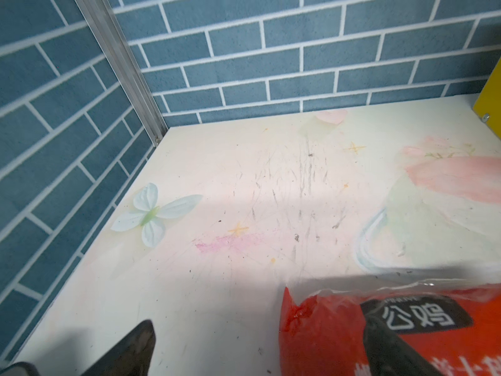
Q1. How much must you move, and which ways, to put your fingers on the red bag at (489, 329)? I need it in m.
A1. About 0.117 m right, 0.010 m down and 0.005 m forward.

